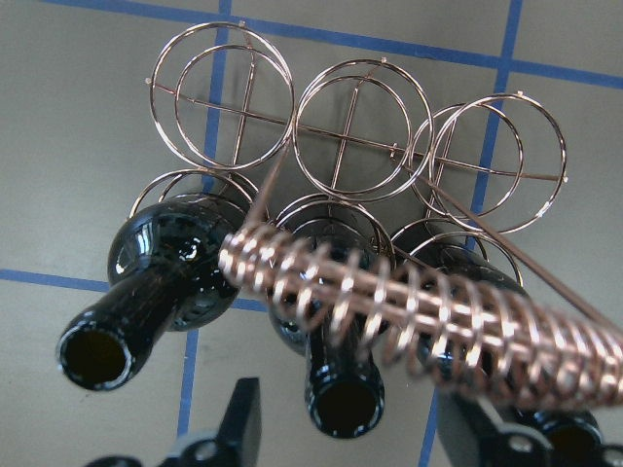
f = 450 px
Distance between end-effector fingertips and the coil-wrapped handle at column 438, row 321 (meters)? Number only.
0.085
